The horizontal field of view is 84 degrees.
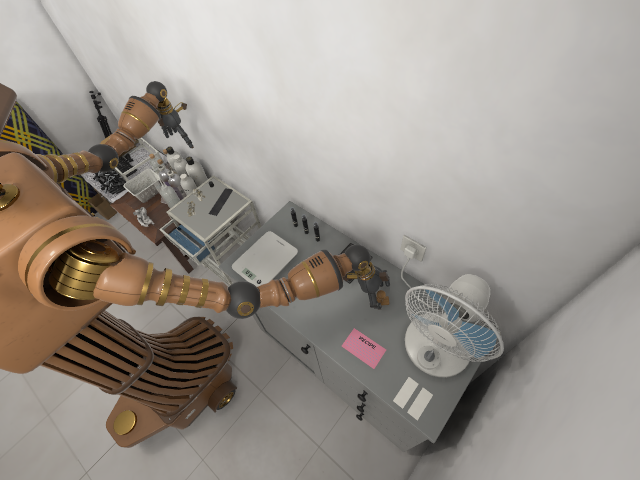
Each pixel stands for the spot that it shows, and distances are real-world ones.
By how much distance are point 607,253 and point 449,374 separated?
1.850 ft

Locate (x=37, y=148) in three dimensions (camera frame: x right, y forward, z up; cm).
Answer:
(-171.1, 214.2, 55.4)

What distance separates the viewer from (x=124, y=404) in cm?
163.7

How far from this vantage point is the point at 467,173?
82.0 cm

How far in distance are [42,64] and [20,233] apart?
1.979m

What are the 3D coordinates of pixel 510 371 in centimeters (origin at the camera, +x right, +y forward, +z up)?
(54.6, 101.3, -37.7)

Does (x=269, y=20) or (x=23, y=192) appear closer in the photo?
(x=23, y=192)

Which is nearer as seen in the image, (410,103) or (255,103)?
(410,103)

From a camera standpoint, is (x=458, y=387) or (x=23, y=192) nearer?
(x=23, y=192)

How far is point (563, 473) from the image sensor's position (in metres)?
0.428

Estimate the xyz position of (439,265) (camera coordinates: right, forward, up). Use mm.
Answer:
(387, 1146, -83)

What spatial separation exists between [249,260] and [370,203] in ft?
1.728

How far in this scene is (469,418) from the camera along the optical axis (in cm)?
115.0

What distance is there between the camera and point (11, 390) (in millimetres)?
1959

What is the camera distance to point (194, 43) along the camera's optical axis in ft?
3.956

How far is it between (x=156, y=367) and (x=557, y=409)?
50.98 inches

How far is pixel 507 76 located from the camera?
620mm

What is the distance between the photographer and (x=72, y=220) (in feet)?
2.403

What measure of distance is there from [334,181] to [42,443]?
6.550 ft

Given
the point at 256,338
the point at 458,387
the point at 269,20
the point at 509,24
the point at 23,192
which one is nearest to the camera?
the point at 509,24

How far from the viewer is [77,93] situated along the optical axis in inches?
90.17

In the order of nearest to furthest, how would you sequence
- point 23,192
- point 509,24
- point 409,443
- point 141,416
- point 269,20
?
point 509,24, point 23,192, point 269,20, point 409,443, point 141,416

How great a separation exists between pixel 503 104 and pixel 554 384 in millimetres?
517
